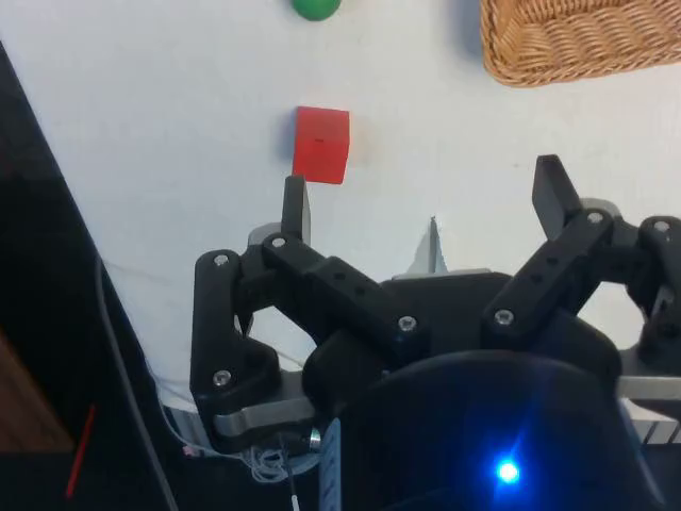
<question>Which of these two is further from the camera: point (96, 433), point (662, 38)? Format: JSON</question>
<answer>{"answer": "point (96, 433)"}</answer>
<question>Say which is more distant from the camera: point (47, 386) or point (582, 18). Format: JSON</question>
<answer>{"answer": "point (47, 386)"}</answer>
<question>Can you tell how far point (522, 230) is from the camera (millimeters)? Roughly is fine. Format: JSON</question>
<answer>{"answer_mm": 716}</answer>
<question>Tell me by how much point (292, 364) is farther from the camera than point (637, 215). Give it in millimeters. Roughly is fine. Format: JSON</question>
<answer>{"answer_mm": 184}</answer>
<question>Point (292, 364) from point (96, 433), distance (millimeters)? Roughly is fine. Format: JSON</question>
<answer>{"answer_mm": 477}</answer>
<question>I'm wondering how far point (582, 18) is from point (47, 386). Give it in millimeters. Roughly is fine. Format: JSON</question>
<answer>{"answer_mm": 1106}</answer>
